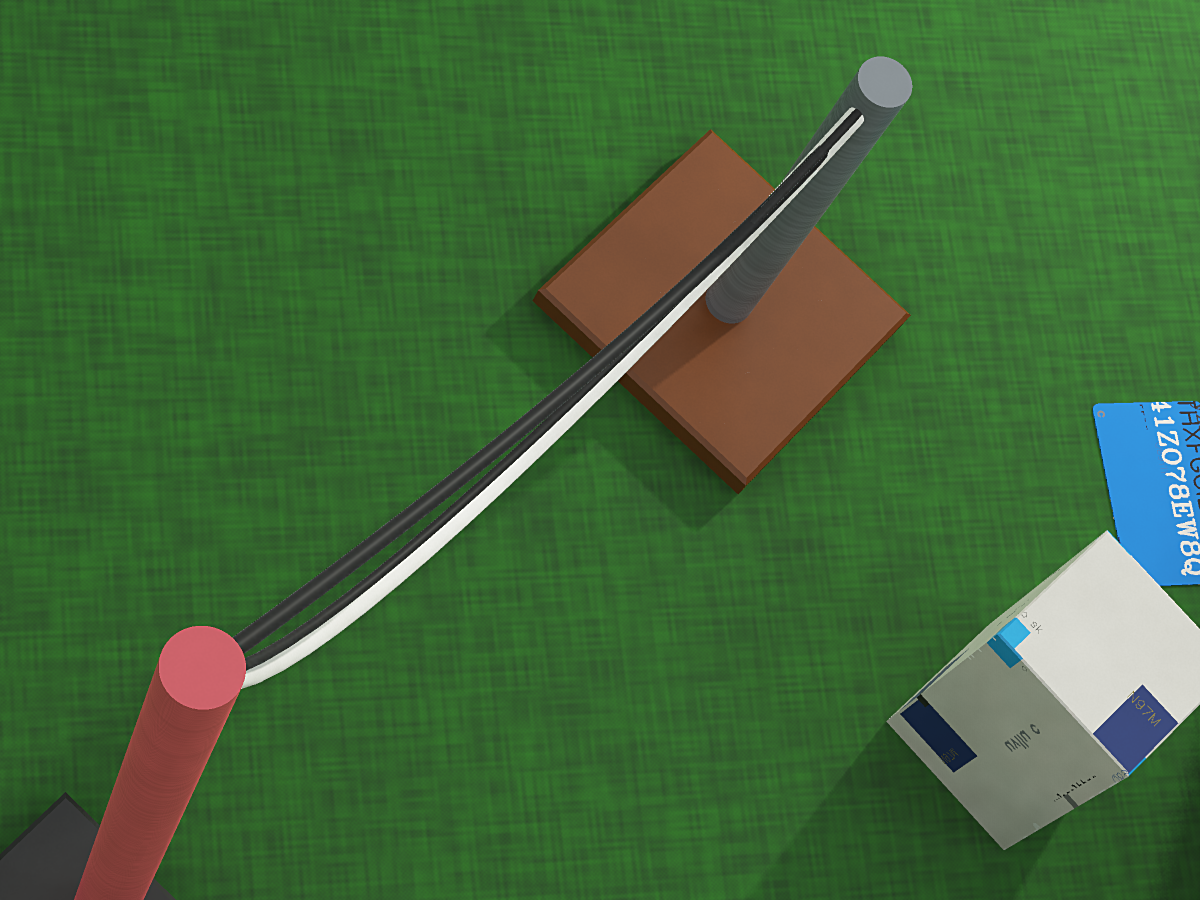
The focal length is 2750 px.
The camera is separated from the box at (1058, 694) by 103.1 centimetres.
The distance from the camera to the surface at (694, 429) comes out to 115.6 centimetres.
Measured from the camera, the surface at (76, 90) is 115.8 centimetres away.
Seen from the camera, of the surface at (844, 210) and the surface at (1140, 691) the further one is the surface at (844, 210).
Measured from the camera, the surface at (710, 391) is 116.4 centimetres away.
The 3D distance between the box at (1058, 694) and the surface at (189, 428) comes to 36.3 centimetres.
